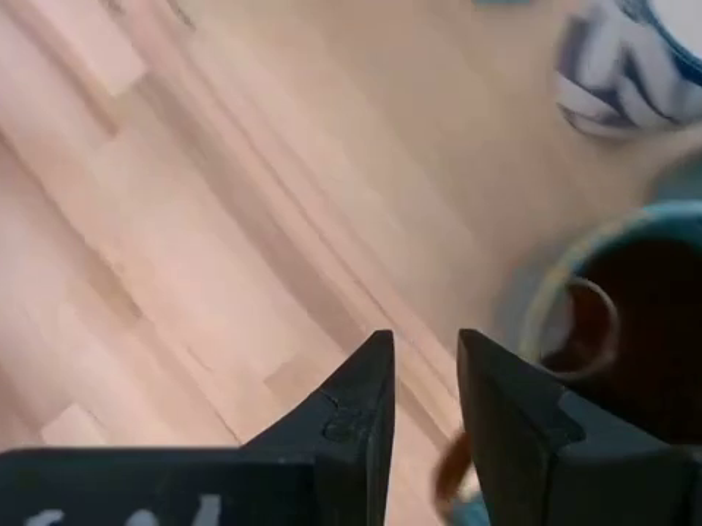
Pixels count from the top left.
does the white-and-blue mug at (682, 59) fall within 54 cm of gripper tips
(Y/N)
Y
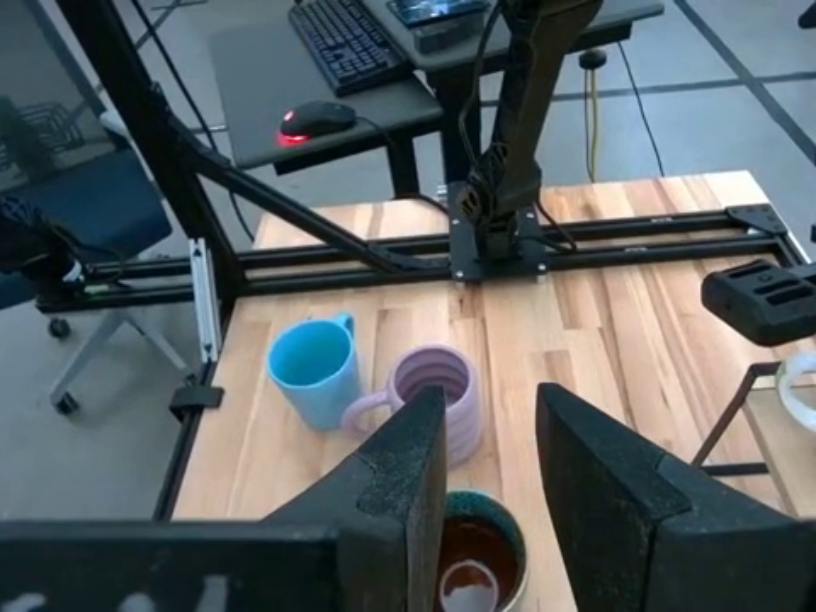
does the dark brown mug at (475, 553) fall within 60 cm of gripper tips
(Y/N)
Y
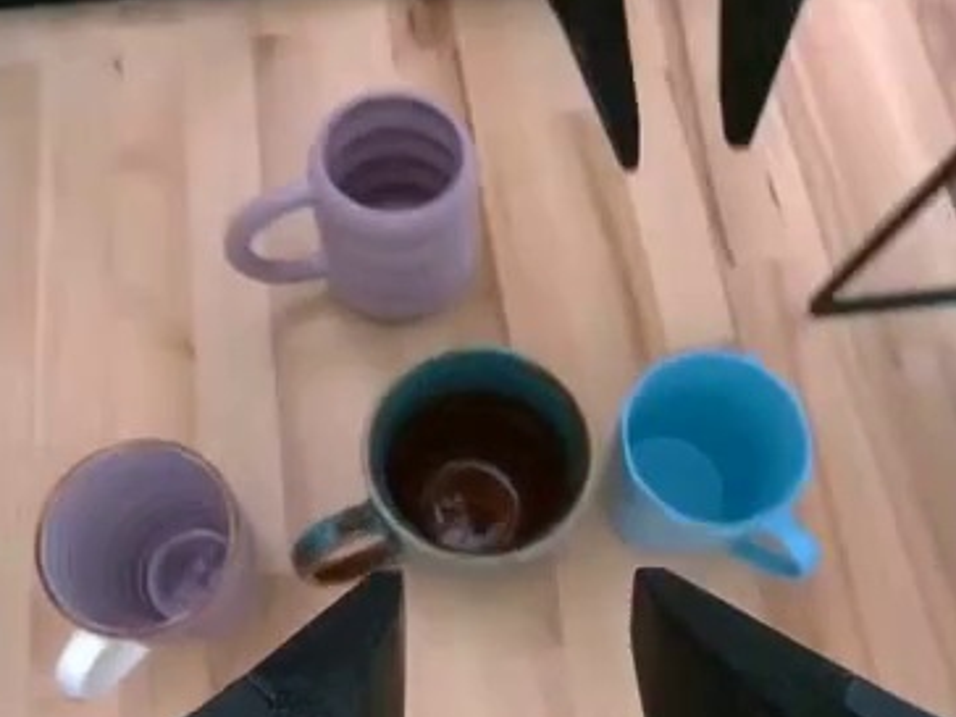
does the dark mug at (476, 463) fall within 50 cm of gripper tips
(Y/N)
Y
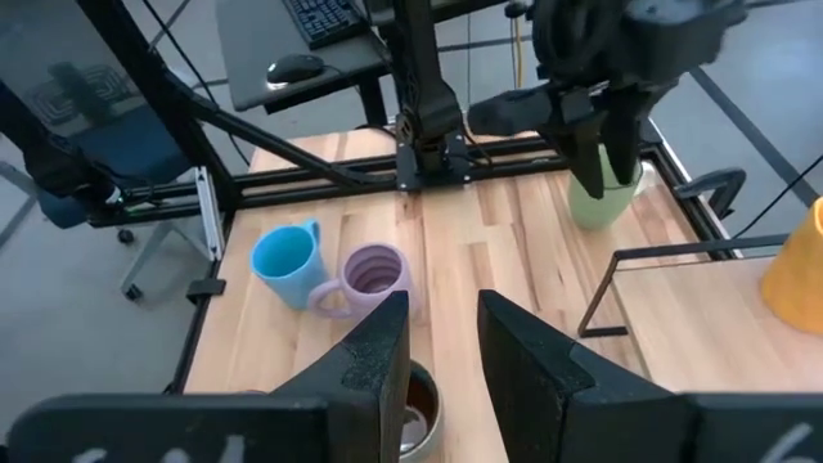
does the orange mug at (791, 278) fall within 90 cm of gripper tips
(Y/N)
Y
